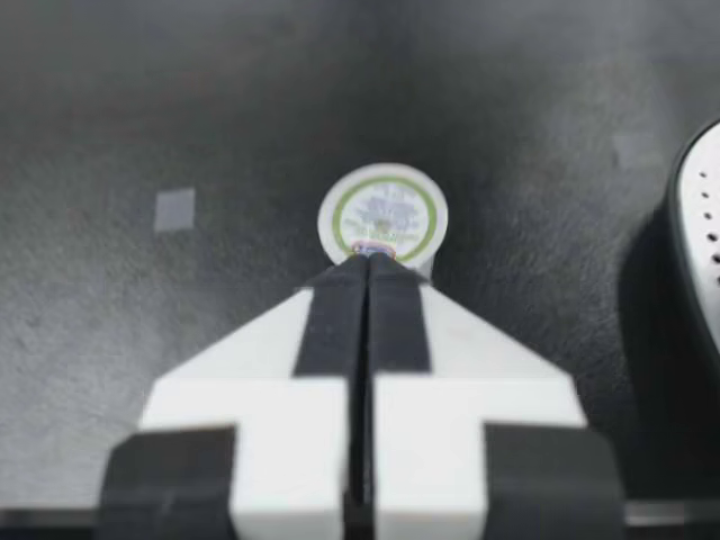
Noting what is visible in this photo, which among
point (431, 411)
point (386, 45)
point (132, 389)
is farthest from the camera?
point (386, 45)

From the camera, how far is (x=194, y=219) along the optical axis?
0.33m

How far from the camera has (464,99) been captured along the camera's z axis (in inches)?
13.61

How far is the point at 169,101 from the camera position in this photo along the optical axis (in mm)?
368

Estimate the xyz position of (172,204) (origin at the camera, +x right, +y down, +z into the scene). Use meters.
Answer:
(-0.087, -0.036, 0.338)

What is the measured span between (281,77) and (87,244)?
0.13m

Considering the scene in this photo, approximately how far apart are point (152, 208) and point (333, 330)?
10.70 inches

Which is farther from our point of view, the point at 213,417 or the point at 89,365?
the point at 89,365

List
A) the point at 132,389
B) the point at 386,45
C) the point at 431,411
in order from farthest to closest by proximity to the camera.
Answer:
the point at 386,45 → the point at 132,389 → the point at 431,411

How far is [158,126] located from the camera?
361mm

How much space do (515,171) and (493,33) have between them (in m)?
0.09

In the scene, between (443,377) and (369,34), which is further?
(369,34)

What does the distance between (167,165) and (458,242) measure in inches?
5.79

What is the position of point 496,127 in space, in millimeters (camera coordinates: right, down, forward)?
(65, -72, 336)

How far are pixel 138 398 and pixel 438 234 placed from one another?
139 millimetres

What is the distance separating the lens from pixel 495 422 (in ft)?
0.21

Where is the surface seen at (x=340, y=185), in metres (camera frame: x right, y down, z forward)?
(-0.007, -0.037, 0.281)

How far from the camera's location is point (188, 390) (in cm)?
7.1

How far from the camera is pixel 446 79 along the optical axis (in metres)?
0.35

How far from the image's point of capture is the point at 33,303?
32.2 cm

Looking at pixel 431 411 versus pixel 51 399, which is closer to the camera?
pixel 431 411

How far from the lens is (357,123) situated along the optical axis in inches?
13.66

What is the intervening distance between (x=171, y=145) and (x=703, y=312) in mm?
249
